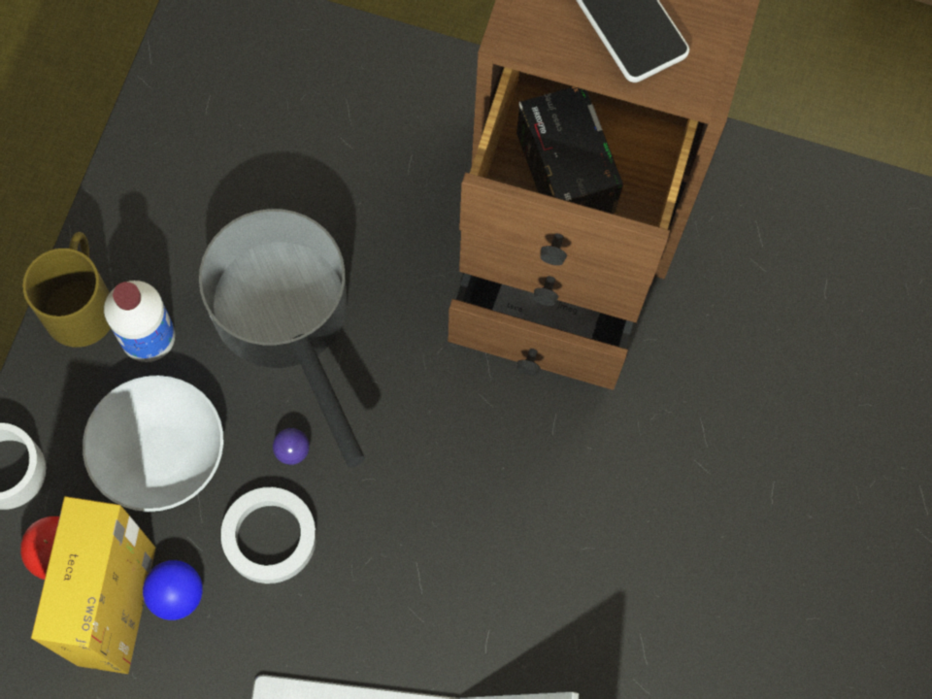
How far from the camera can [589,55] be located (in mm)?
1598

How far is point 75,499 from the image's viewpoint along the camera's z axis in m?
1.661

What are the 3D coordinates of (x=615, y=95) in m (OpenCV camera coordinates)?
(0.149, -0.251, 1.597)

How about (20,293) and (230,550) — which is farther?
(20,293)

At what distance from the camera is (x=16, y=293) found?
2.844m

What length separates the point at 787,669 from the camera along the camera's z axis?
6.060 ft

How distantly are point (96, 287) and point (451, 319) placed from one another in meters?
0.412

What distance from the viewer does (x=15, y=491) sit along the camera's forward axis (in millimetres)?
1843

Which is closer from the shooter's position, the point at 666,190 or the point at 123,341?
the point at 666,190

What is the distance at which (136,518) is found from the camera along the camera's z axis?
1885 millimetres

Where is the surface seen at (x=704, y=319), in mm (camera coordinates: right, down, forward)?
(292, -36, 1977)

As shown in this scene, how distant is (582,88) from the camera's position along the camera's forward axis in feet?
5.433

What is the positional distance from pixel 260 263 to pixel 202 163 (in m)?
0.157

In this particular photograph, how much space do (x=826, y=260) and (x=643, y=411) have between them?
0.306 m

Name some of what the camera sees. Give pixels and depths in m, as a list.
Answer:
- bowl (152, 443): 1.910 m
- ball (172, 589): 1.794 m

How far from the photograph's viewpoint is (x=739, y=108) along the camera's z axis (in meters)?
2.988

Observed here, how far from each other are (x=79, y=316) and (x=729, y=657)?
845 mm

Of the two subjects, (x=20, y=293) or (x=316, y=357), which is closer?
(x=316, y=357)
